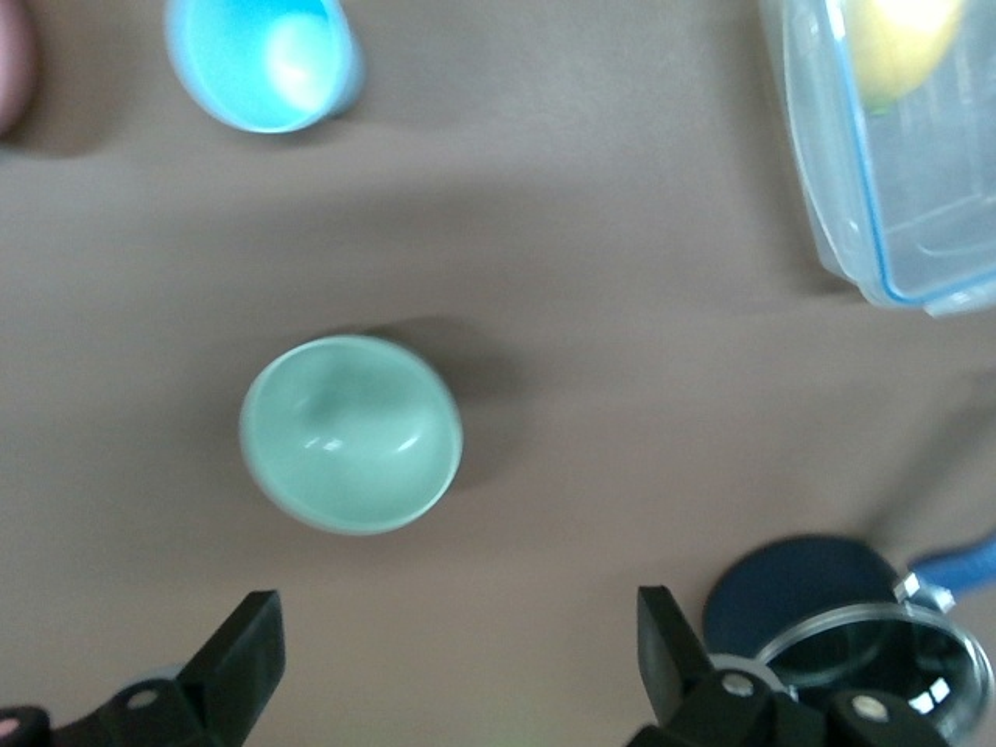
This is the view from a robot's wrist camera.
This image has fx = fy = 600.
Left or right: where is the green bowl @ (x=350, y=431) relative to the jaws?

Left.

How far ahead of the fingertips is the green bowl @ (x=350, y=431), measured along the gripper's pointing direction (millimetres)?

257mm.

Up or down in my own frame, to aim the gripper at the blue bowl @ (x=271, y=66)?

Up.

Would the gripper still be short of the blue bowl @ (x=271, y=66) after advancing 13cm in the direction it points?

Yes.

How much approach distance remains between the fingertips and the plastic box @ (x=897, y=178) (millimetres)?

206mm.

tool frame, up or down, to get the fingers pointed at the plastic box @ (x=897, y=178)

Up.

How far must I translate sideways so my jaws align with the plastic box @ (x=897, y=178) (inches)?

Right by 9.7in.

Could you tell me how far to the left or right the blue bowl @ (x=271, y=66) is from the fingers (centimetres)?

Left by 12.0cm.

